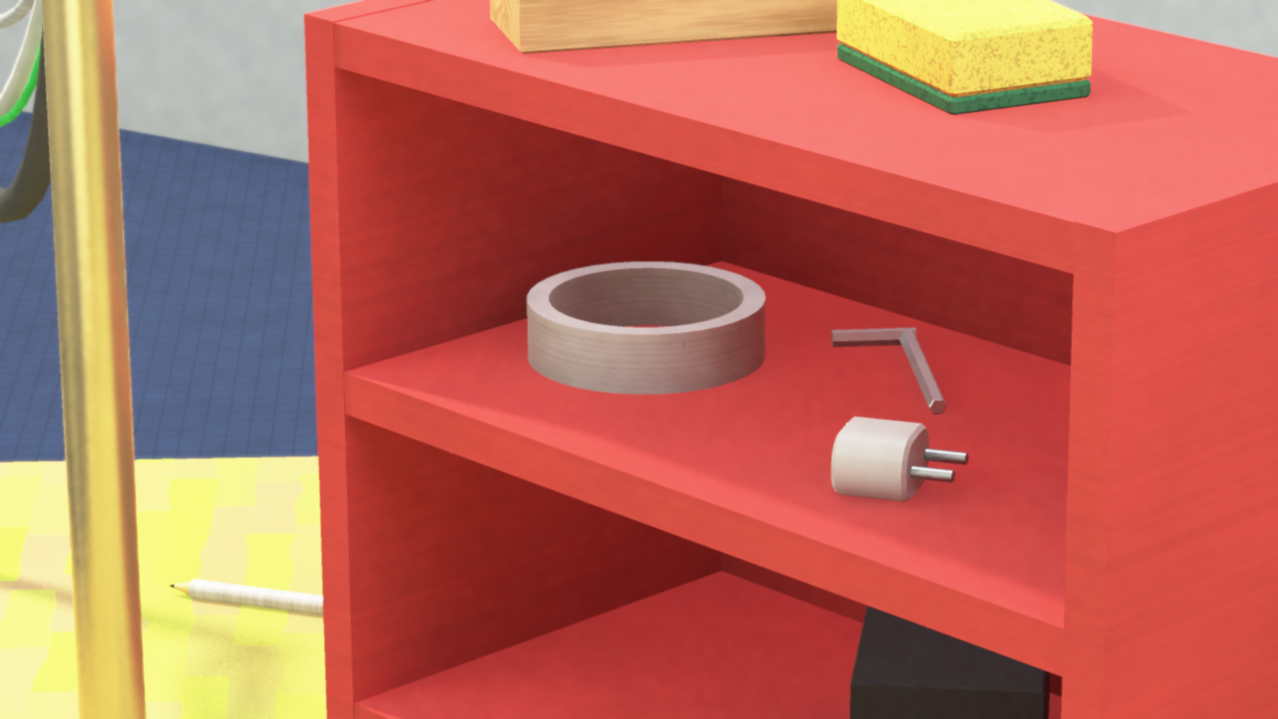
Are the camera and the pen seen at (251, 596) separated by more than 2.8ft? Yes
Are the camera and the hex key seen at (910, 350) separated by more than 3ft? Yes
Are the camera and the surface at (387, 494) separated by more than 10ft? No
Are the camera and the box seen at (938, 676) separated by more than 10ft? No
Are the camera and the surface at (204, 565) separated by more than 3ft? Yes
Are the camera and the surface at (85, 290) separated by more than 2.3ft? Yes
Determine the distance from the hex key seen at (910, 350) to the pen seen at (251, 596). Just about 1.1ft.
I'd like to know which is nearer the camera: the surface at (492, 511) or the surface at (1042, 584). The closer one is the surface at (1042, 584).
